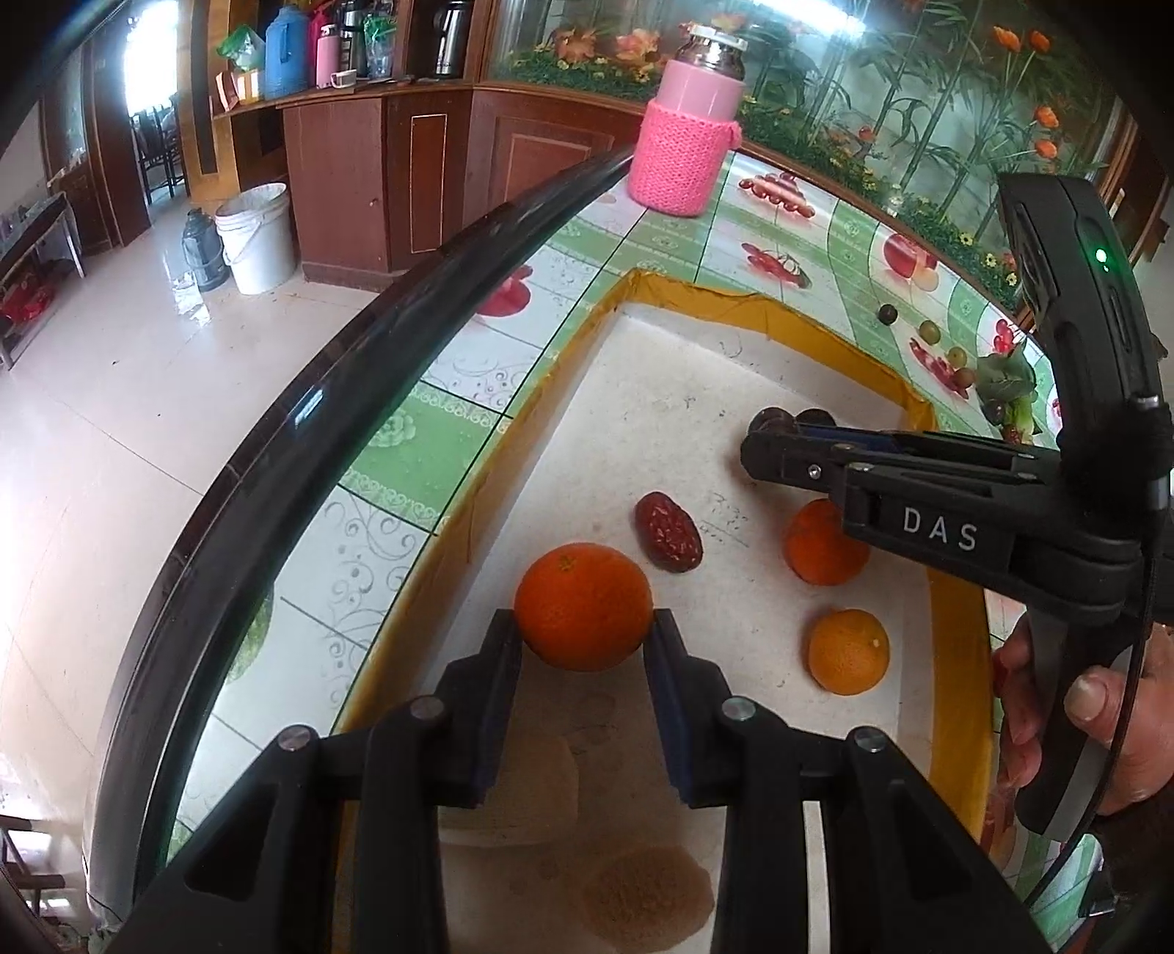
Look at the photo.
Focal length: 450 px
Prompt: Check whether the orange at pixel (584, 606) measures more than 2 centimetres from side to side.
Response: yep

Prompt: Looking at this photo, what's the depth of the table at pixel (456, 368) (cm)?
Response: 18.7

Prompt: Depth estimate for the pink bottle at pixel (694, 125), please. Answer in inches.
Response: 9.9

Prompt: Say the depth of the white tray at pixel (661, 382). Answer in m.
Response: 0.205

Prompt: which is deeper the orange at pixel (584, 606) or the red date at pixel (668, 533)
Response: red date

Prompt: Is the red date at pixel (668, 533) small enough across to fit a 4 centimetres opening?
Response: yep

